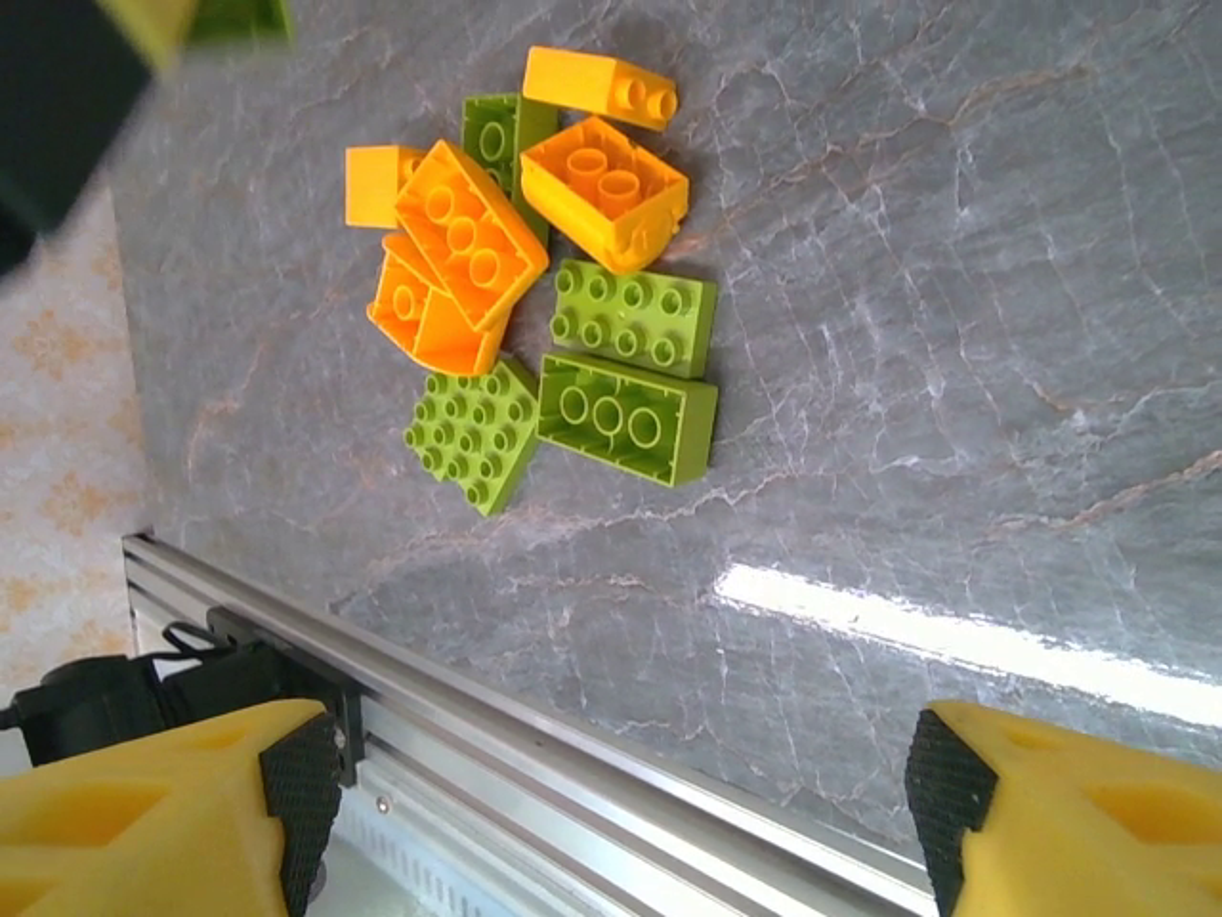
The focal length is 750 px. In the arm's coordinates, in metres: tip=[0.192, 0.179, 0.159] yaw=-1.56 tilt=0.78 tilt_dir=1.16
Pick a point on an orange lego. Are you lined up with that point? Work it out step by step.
Orange lego: at (596, 85)
Where the gripper would land if lowered straight down: (985, 516)
Offset right in the picture ≈ -0.109 m
Offset up in the picture ≈ 0.123 m
Picture right, in the arm's axes = (cos(yaw), sin(yaw)) = (cos(-1.56), sin(-1.56)) = (0.011, -1.000)
Picture up, in the arm's axes = (-sin(yaw), cos(yaw)) = (1.000, 0.011)
Move = offset right · picture right + offset up · picture up = -0.109 · (0.011, -1.000) + 0.123 · (1.000, 0.011) = (0.122, 0.110) m
Goal = tip + move = (0.192, 0.179) + (0.122, 0.110) = (0.314, 0.289) m
Distance to move = √(0.122² + 0.110²) = 0.164 m
Lined up (within 0.02 m)? 0.164 ≥ 0.02, so no
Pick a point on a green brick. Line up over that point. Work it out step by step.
Green brick: at (642, 421)
Where the gripper would land if lowered straight down: (985, 516)
Offset right in the picture ≈ -0.104 m
Offset up in the picture ≈ 0.019 m
Picture right, in the arm's axes = (cos(yaw), sin(yaw)) = (cos(-1.56), sin(-1.56)) = (0.011, -1.000)
Picture up, in the arm's axes = (-sin(yaw), cos(yaw)) = (1.000, 0.011)
Move = offset right · picture right + offset up · picture up = -0.104 · (0.011, -1.000) + 0.019 · (1.000, 0.011) = (0.018, 0.104) m
Goal = tip + move = (0.192, 0.179) + (0.018, 0.104) = (0.210, 0.283) m
Distance to move = √(0.018² + 0.104²) = 0.106 m
Lined up already (within 0.02 m)? 0.106 ≥ 0.02, so no
